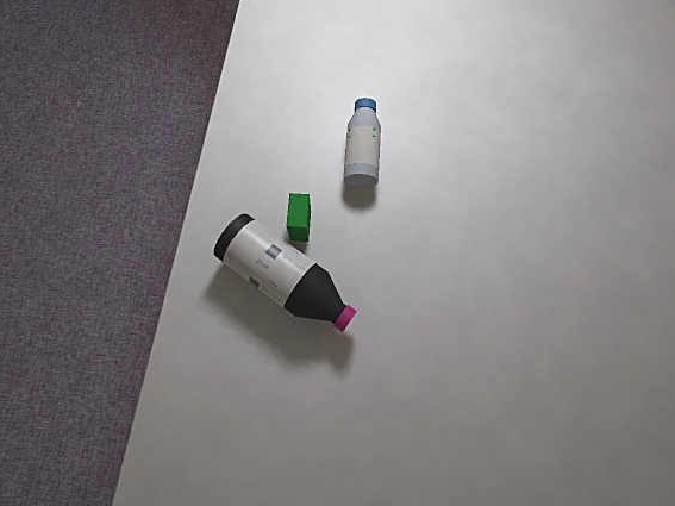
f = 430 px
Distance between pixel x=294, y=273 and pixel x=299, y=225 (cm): 5.6 cm
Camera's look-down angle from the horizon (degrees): 77 deg
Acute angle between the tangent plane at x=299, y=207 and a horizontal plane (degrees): 0 deg
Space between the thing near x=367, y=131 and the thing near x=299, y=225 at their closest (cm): 5.6 cm
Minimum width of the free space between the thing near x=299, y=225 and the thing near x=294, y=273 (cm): 0.9 cm
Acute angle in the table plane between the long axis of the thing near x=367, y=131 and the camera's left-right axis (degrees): 86 deg
